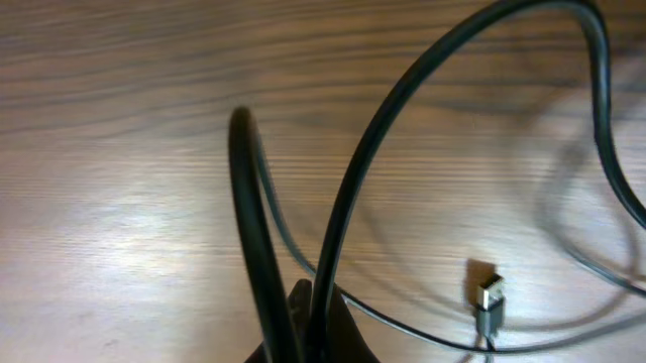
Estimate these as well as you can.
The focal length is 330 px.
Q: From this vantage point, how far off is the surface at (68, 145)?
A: 14.4 centimeters
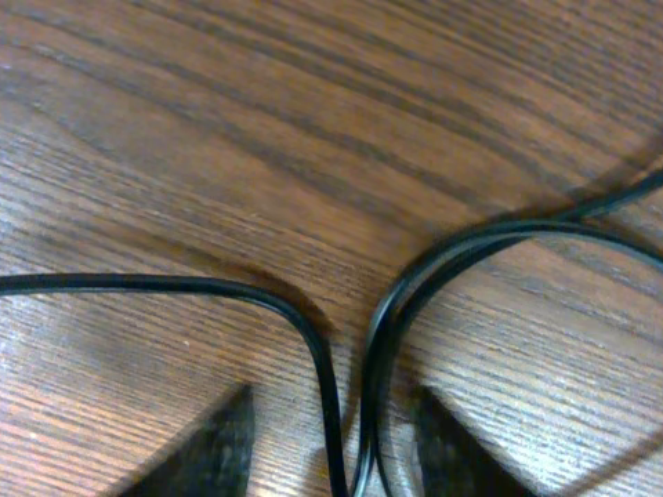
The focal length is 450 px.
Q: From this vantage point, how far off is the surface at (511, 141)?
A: 8.8 centimeters
